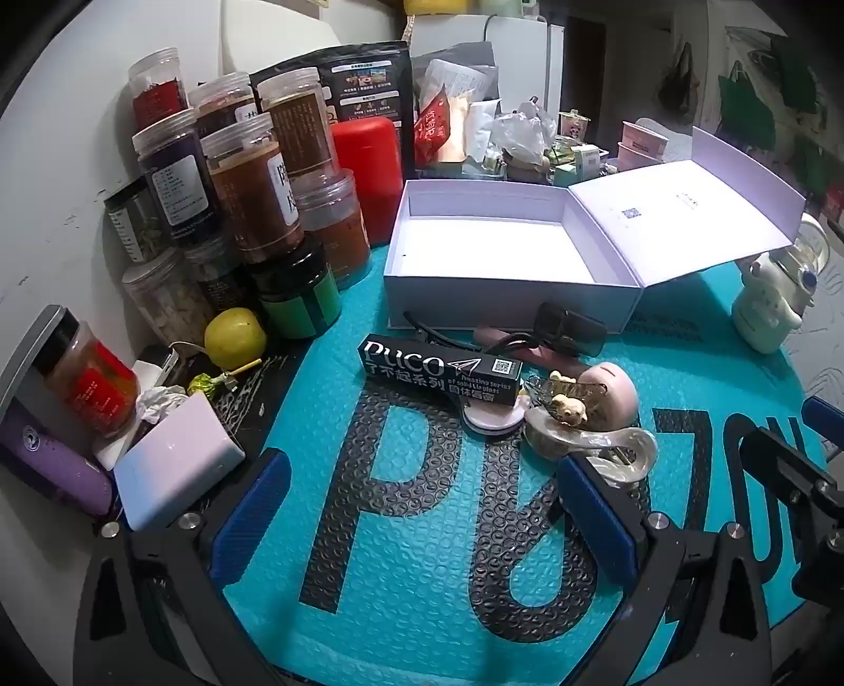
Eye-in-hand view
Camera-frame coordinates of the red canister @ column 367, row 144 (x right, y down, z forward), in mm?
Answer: (-55, -226, 287)
